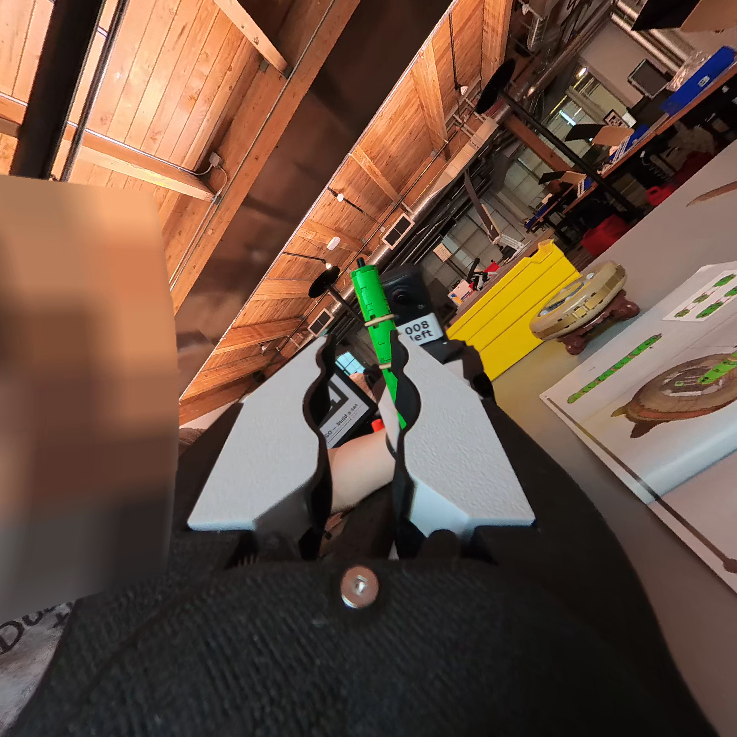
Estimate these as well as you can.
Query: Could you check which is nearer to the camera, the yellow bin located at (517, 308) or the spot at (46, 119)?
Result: yellow bin located at (517, 308)
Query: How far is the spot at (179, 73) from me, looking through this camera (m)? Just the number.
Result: 2.303
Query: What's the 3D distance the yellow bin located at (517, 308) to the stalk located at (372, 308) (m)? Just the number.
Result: 0.363
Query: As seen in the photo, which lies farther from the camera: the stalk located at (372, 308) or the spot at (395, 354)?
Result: stalk located at (372, 308)
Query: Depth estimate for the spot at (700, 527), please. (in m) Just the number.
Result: 0.127
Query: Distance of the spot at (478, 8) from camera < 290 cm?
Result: No.
